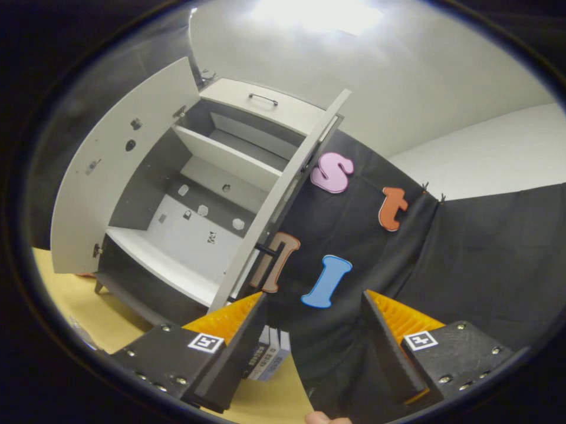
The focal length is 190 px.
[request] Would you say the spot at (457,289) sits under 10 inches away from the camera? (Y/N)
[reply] N
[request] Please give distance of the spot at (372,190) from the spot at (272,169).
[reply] approx. 25.4 inches
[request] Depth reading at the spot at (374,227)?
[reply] approx. 35.2 inches
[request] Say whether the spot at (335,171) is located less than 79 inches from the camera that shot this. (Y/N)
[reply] Y
